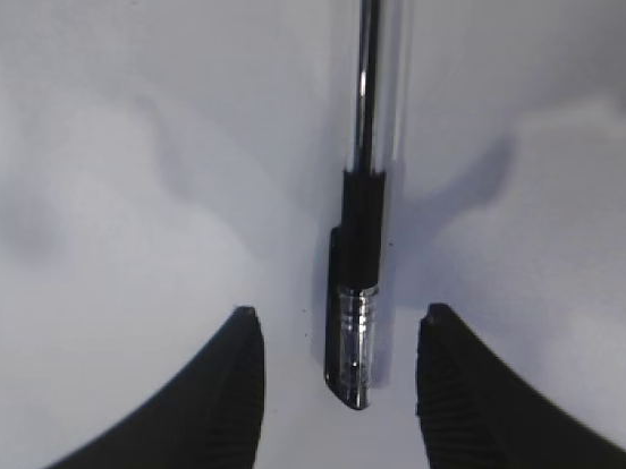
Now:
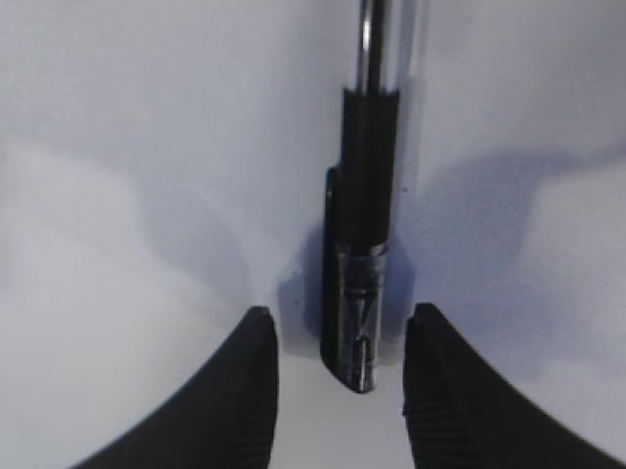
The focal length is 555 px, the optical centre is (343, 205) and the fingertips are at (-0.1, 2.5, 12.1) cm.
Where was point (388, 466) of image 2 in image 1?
out of view
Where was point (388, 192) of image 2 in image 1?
[378, 245]
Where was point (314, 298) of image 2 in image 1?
[319, 332]
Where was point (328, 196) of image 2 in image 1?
[331, 248]
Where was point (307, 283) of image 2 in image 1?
[314, 320]
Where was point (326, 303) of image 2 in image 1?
[328, 335]
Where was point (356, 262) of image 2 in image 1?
[354, 300]
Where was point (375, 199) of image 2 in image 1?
[368, 251]
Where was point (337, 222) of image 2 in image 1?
[338, 269]
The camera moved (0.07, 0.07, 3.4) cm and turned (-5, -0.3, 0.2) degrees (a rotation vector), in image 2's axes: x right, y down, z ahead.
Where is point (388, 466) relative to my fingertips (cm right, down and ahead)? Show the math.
Match in image 1: out of view, so can't triangulate
Estimated depth ~ 14.8 cm
Right of the camera = (x - centre x) * depth / focal length = (388 - 343) * 14.8 / 555 = 1.2 cm
Down from the camera = (y - centre y) * depth / focal length = (466 - 205) * 14.8 / 555 = 7.0 cm
Offset = (right, down, depth) - fingertips = (1.2, 7.0, 14.8) - (-0.1, 2.5, 12.1) = (1.3, 4.5, 2.7) cm
Would closing now pinch that exact spot? no
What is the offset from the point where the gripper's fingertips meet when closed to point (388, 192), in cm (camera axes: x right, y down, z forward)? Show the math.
Match in image 1: (378, 245)
Lens distortion: small
Without the rotation = (378, 245) rotated by (5, 0.3, -0.2) degrees = (381, 196)
Parallax in x = 381 - 388 = -7 px, too small to triangulate
Estimated depth ~ 10.7 cm
Right of the camera = (x - centre x) * depth / focal length = (388 - 343) * 10.7 / 555 = 0.9 cm
Down from the camera = (y - centre y) * depth / focal length = (192 - 205) * 10.7 / 555 = -0.3 cm
Offset = (right, down, depth) - fingertips = (0.9, -0.3, 10.7) - (-0.1, 2.5, 12.1) = (1.0, -2.8, -1.4) cm
Would closing now pinch that exact spot? no
